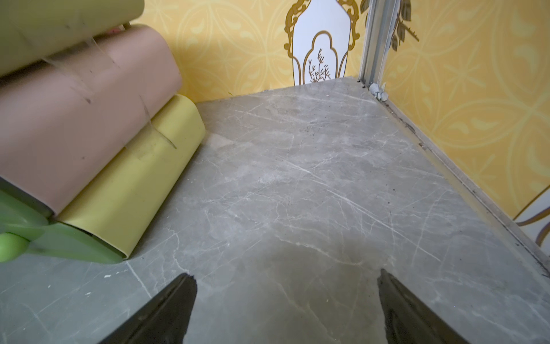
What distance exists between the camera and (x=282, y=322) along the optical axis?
0.504 feet

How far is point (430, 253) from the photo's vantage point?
0.177 meters

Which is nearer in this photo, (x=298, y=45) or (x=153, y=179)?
(x=153, y=179)

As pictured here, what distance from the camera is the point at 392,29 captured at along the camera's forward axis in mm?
386

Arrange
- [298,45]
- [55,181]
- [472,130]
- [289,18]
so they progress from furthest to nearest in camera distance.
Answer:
[298,45], [289,18], [472,130], [55,181]

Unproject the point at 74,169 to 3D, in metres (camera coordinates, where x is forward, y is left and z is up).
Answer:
(0.148, 0.159, 0.002)

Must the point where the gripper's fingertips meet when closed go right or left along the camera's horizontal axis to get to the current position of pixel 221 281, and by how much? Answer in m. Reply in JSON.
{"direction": "left", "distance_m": 0.056}

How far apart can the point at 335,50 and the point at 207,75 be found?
0.958ft

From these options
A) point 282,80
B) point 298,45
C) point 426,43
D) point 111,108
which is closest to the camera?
point 111,108

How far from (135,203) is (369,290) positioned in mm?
232

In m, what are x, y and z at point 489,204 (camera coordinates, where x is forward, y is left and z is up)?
(0.204, -0.221, -0.031)

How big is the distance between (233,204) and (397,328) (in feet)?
0.621

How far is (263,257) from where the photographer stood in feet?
0.622

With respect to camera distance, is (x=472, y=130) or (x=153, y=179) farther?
(x=472, y=130)

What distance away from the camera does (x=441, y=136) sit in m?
0.315

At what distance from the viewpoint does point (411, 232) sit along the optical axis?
191 millimetres

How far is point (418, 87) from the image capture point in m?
0.350

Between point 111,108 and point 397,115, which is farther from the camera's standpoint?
point 397,115

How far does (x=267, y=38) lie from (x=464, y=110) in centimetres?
36.3

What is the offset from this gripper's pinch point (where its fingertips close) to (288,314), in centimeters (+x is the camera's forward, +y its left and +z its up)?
(6.1, -0.6, -5.7)

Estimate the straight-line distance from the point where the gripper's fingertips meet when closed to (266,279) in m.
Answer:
0.091

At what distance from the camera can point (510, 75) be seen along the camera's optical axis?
22.8 cm

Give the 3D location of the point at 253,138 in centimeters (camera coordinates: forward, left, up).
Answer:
(32.3, 4.5, 5.4)

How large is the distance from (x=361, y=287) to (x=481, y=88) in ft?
0.969

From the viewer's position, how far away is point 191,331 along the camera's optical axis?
0.156 m

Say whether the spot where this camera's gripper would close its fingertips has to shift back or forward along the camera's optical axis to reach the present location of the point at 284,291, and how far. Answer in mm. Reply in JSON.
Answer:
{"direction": "forward", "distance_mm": 73}

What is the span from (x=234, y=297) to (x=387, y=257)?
0.466 feet
